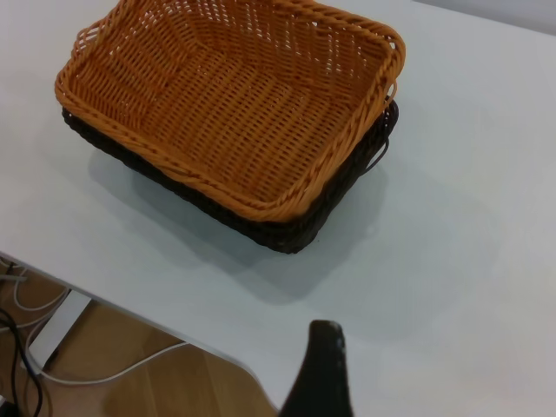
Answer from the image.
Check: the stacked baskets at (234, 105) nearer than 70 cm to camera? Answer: Yes
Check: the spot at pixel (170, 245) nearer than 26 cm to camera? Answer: No
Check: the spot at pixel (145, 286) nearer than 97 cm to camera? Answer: Yes
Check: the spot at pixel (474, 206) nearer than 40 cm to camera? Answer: No
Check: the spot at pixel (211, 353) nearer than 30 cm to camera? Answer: No
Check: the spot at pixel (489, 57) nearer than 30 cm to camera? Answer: No
